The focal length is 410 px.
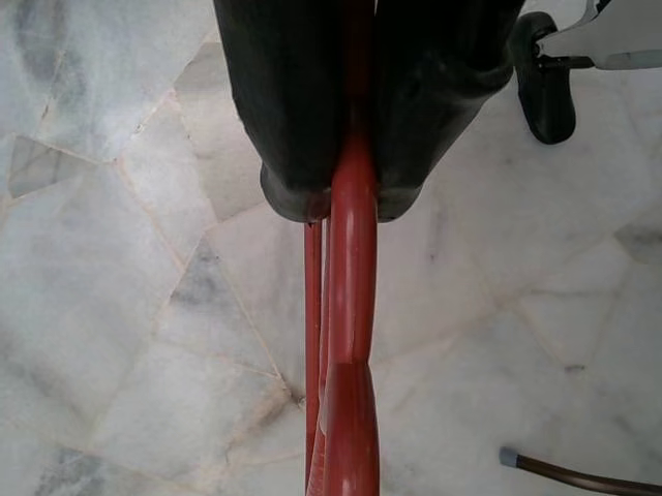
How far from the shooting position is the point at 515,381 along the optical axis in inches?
25.45

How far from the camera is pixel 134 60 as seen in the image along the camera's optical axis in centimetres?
62.7

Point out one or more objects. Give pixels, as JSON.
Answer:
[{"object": "red hanger", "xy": [351, 342]}]

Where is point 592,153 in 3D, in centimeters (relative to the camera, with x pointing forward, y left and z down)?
(62.4, -40.1, -15.3)

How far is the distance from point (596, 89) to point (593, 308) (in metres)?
0.335

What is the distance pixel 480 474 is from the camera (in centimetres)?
65.6

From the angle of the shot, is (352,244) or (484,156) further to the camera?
(484,156)

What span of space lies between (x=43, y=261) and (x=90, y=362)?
0.578 feet

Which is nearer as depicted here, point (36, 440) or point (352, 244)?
point (352, 244)

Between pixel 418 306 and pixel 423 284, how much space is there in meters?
0.035

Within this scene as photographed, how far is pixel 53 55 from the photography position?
629mm

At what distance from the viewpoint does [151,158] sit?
2.085 feet

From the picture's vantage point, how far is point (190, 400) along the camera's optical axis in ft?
2.159

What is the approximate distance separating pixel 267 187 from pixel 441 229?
0.575 metres

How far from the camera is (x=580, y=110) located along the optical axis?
617mm

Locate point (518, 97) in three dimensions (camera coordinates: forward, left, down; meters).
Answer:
(0.615, -0.284, -0.235)

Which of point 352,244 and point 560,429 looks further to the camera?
point 560,429

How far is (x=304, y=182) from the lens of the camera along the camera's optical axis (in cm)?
7.1
